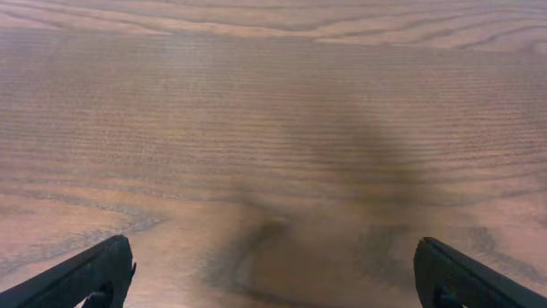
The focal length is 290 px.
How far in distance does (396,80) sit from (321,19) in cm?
10.1

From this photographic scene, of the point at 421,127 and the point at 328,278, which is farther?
the point at 421,127

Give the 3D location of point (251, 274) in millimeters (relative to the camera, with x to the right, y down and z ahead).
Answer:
(-13, 72, 174)

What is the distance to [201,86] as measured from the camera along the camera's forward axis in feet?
0.804

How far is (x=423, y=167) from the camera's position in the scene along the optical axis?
21.9 centimetres

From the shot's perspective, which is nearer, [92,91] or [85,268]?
[85,268]

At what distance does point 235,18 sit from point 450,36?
0.720ft

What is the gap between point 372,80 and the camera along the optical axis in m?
0.260

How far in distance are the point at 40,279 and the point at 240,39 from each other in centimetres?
25.2

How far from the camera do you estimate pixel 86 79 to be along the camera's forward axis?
24.1 cm

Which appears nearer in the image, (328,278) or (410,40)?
(328,278)

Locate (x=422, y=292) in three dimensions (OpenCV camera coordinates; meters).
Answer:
(0.044, 0.041, 0.087)

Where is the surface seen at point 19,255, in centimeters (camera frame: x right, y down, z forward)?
(-15.2, 6.1, 17.1)

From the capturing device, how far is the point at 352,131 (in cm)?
23.1

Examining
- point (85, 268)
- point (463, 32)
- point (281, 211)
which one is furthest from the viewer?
point (463, 32)

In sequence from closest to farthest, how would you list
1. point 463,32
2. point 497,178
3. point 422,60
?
point 497,178 → point 422,60 → point 463,32

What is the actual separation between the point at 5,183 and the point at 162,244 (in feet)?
0.388

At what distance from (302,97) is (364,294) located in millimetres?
152

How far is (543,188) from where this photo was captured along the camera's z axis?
21.6 cm

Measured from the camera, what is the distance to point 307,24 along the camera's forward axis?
29.3 centimetres

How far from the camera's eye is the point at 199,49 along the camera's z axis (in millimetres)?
267

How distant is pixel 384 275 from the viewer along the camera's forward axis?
179 mm

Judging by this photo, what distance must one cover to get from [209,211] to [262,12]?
21.5cm
